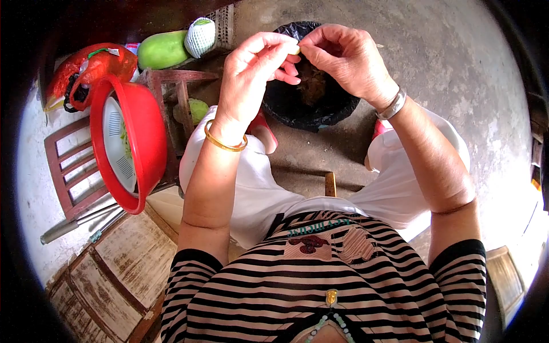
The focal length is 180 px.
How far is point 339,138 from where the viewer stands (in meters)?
0.675

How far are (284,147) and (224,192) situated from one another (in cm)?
53.3

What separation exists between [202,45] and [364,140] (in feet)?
2.406

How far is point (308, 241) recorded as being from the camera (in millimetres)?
235

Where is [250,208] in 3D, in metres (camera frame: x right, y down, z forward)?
(-0.077, 0.073, 0.366)

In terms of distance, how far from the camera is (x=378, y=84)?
0.495 feet

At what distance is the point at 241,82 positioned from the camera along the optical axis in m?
0.156

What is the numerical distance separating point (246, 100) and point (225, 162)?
0.091 m

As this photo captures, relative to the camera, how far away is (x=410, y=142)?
0.182m

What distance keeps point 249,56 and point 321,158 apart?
2.014 ft

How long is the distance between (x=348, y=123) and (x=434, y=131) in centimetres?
50.8

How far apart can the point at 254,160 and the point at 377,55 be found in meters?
0.331

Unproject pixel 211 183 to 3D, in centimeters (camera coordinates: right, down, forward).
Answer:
(-10.6, 1.4, 23.4)

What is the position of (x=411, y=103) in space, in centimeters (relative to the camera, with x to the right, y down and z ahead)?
(14.7, -8.2, 15.5)

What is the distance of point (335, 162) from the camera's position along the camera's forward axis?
0.727 meters

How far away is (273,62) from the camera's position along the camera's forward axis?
6.31 inches

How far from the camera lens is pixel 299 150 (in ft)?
2.455

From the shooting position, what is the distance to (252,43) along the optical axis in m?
0.149
